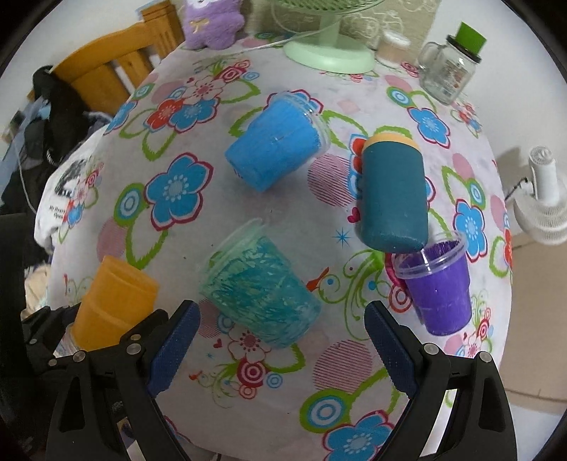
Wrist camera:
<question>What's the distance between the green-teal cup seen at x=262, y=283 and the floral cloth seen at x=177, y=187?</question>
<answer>It comes to 0.160 m.</answer>
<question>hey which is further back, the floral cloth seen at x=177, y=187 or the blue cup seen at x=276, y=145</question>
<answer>The floral cloth is further away.</answer>
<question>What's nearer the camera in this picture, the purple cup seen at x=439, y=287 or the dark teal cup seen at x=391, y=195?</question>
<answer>The purple cup, I think.</answer>
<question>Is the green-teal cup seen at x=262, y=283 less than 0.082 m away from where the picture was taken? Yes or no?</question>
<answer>no</answer>
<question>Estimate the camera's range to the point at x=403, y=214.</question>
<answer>Close to 0.156 m.</answer>
